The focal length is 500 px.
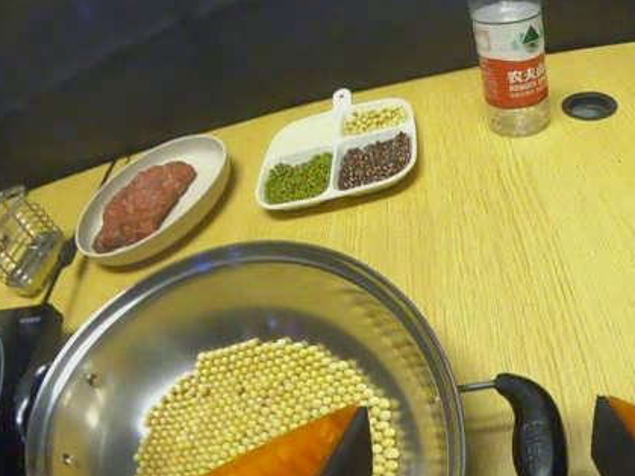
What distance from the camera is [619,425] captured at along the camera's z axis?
10.9cm

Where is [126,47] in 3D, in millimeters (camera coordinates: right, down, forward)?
(-275, -273, 577)

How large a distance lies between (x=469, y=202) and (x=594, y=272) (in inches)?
4.96

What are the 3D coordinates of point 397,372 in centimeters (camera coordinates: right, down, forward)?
(3.9, 8.0, 24.4)

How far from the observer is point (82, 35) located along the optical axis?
56.8cm

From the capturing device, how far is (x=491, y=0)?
324 mm

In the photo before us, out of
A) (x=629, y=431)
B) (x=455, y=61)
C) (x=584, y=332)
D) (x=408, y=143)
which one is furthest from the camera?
(x=455, y=61)

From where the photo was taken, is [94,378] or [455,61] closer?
[94,378]

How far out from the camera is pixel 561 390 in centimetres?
22.6

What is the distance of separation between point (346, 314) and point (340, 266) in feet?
0.11

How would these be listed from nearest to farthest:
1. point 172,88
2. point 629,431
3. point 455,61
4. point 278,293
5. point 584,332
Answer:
1. point 629,431
2. point 584,332
3. point 278,293
4. point 455,61
5. point 172,88

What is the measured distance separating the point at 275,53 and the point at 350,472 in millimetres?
555

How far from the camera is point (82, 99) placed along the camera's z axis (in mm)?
651

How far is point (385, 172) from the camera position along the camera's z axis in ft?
1.36

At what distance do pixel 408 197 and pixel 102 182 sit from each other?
50.1 cm

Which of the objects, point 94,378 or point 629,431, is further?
point 94,378

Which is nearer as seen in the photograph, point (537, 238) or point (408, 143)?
point (537, 238)

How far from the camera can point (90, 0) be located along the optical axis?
52.5 cm

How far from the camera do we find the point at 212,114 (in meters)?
0.65

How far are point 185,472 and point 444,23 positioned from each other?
0.55m

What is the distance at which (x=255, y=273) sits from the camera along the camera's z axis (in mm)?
308

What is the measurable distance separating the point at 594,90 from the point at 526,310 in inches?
12.03

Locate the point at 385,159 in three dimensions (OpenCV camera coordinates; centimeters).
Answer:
(6.0, -7.9, 43.1)
